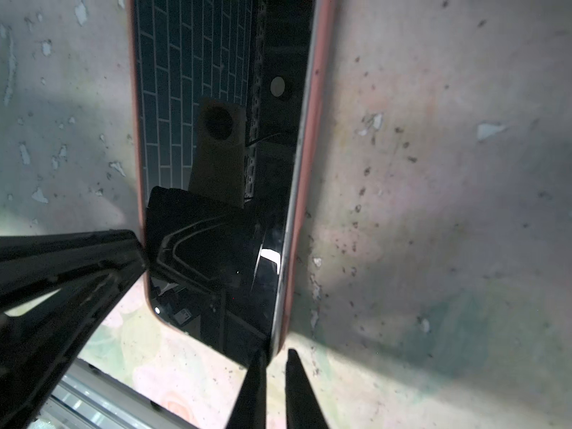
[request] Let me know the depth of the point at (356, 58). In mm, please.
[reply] Roughly 78 millimetres.
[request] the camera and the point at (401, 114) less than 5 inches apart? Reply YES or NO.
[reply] YES
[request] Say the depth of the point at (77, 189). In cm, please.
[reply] Somewhere near 13.2 centimetres.
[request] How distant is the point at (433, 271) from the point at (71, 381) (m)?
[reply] Estimated: 0.281 metres.
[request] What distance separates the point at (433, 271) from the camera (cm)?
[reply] The camera is 8.6 centimetres from the point at (433, 271).
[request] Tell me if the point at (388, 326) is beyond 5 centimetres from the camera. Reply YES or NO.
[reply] YES
